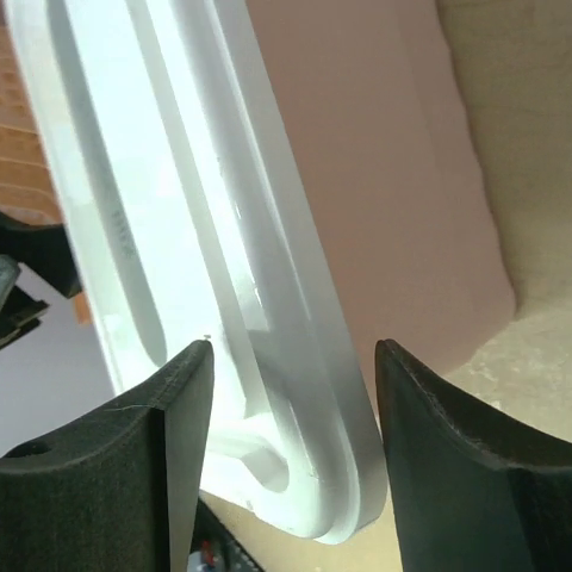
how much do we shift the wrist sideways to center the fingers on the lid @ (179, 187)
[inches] 1.3 inches left
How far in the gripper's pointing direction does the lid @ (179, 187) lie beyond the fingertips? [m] 0.039 meters
